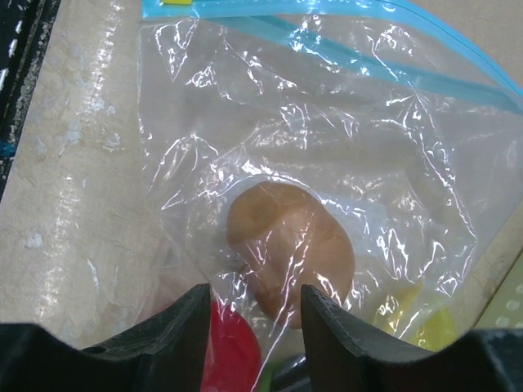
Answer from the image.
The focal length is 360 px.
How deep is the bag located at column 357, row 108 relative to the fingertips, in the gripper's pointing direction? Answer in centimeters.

15.7cm.

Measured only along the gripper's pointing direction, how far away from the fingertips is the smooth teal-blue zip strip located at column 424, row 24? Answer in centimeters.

21.5cm.

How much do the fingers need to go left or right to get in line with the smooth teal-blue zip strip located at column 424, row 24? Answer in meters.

0.135m right.

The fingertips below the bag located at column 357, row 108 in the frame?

Yes.

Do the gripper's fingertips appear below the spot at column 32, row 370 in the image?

No.

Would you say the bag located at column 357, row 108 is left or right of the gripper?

Right.

